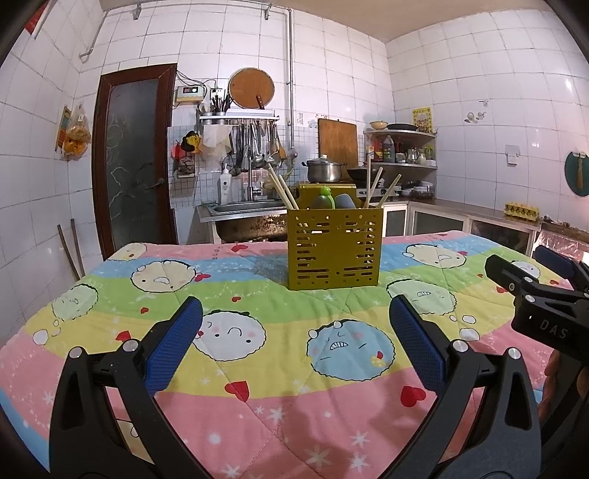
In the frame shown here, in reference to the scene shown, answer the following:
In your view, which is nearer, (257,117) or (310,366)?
(310,366)

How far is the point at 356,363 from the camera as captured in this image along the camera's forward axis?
0.643ft

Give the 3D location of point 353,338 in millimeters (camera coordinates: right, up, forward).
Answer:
(68, -118, 235)

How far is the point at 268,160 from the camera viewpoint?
5.248 ft

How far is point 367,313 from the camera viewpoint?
11.04 inches

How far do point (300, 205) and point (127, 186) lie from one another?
1.52 m

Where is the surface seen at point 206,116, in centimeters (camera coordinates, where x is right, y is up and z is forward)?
(-59.6, 79.8, 131.6)

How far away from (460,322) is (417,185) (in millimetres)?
2101

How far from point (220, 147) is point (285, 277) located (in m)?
1.29

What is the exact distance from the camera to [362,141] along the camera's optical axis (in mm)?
2040

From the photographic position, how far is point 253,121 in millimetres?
1511

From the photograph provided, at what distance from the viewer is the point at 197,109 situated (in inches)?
52.78

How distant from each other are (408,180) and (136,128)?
2.55 metres

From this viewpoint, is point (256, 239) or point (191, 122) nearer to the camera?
point (256, 239)

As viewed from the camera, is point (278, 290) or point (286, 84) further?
point (286, 84)

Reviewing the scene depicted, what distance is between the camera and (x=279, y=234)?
131.5 cm

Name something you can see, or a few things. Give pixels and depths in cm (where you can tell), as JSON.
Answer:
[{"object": "dark door", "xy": [134, 158], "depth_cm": 125.6}, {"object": "sink", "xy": [243, 210]}, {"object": "yellow slotted utensil holder", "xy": [333, 248], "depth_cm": 34.6}, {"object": "colourful cartoon quilt", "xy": [228, 369], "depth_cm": 19.2}]

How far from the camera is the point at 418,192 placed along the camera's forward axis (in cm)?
183.2
